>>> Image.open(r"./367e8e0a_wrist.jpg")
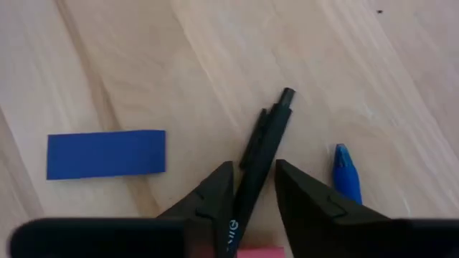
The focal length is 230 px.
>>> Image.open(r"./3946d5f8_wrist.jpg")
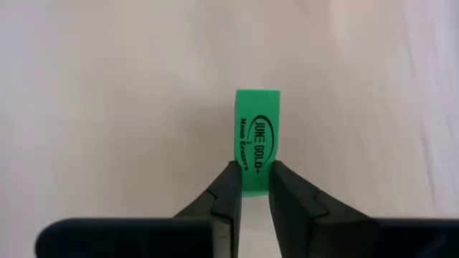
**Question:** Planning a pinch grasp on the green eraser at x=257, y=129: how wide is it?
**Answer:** around 2 centimetres

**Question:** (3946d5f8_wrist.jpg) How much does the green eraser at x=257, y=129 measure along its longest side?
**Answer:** around 5 centimetres

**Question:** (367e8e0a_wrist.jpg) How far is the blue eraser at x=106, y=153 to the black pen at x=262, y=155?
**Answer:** around 6 centimetres

